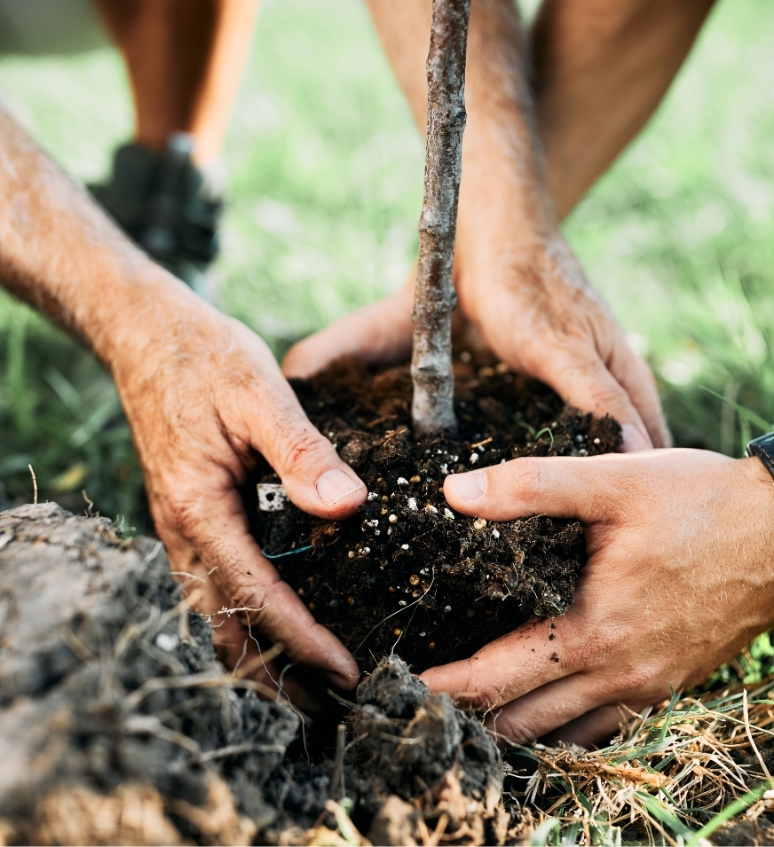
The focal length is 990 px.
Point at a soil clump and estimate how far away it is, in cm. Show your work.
Location: (414, 523)
Edges: (300, 595), (609, 417)
Size in the image = √((609 − 300)² + (595 − 417)²) = 357 px
True size ≈ 15.5 cm
Depth = focal length × true size / size in the image = 990 × 15.5 / 357 = 43.0 cm
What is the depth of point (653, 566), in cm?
41.7
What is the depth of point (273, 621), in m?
0.43
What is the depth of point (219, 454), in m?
0.45
